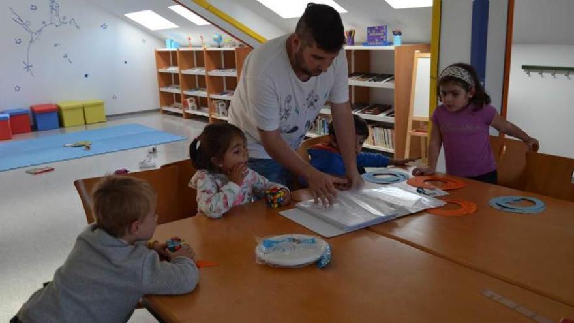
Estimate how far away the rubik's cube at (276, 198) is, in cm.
177.1
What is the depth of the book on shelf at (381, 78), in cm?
496.1
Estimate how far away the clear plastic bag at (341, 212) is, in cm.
164.6
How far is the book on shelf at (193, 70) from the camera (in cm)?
789.8
